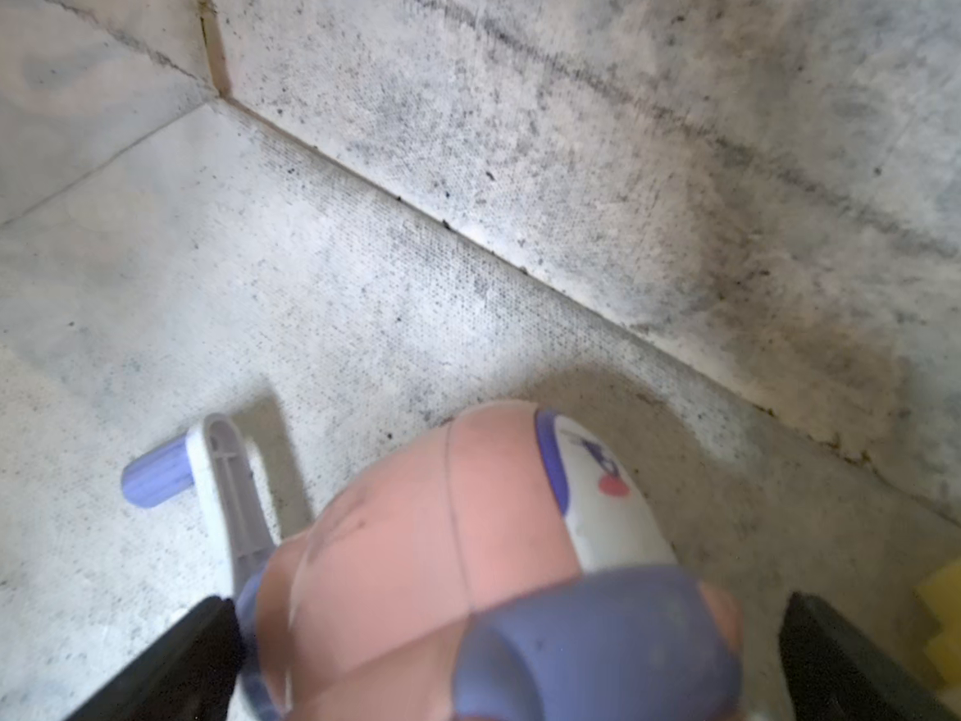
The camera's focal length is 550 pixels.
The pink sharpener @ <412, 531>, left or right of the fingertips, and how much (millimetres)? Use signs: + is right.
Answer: -14
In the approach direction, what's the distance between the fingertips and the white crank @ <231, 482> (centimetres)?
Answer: 2.7
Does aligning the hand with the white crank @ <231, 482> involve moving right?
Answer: No.
